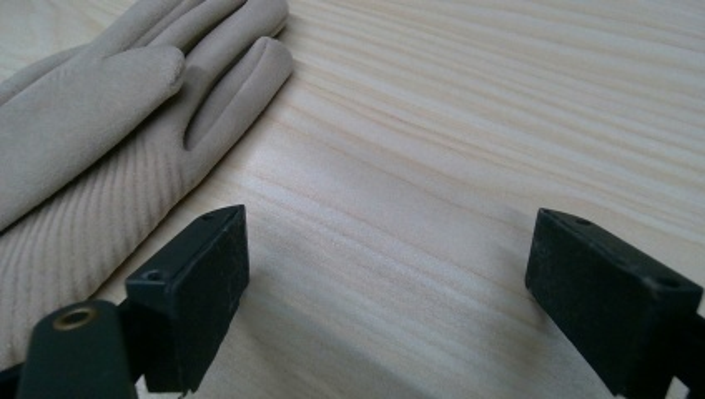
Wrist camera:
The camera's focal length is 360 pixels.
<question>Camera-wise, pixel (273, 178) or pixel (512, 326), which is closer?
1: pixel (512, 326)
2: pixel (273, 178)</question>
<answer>1</answer>
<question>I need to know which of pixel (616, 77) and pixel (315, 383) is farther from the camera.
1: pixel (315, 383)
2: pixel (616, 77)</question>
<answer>2</answer>
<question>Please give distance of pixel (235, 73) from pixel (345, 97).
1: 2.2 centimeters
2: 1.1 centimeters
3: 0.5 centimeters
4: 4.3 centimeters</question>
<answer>4</answer>
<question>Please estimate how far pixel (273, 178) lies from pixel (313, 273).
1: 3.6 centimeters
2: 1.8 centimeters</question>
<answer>1</answer>
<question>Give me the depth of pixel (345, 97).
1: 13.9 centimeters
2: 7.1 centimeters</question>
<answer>1</answer>
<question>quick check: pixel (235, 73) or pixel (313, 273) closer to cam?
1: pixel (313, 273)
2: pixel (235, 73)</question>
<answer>1</answer>
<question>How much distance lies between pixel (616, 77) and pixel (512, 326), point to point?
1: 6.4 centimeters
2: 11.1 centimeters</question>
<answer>2</answer>
